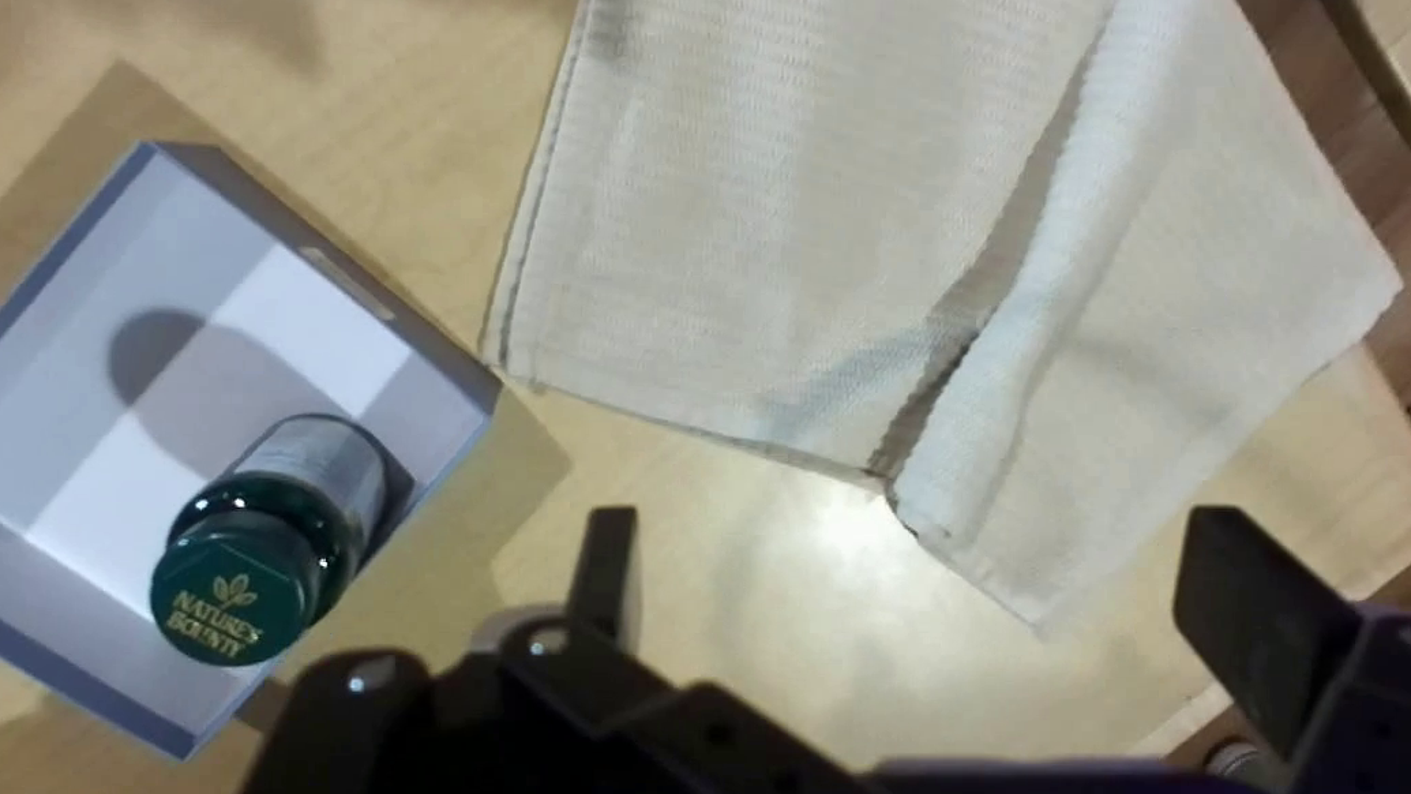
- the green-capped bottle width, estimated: 5 cm
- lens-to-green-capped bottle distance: 27 cm
